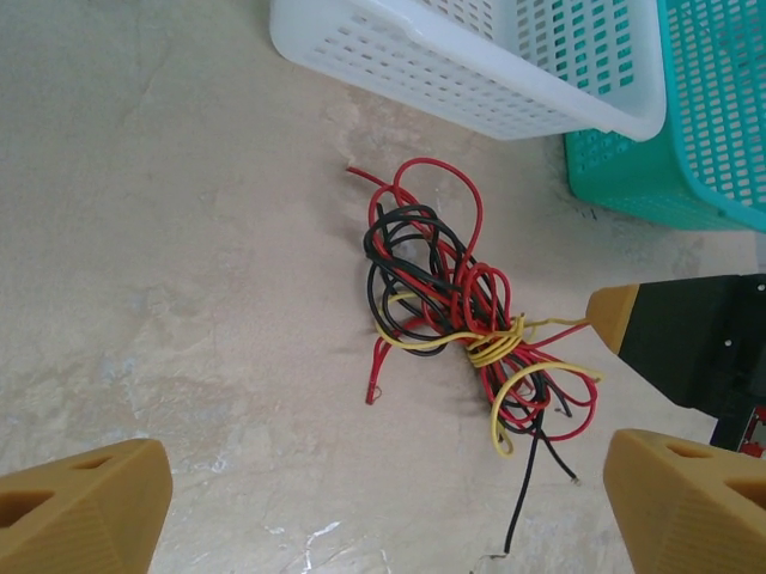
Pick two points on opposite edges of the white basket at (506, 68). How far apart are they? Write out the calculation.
Physical span ≈ 22.1 cm
Opposite edges: (316, 70), (662, 70)
Span in the image = 662 - 316 = 346 px
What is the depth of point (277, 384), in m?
0.24
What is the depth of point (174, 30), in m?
0.24
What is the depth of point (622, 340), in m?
0.22
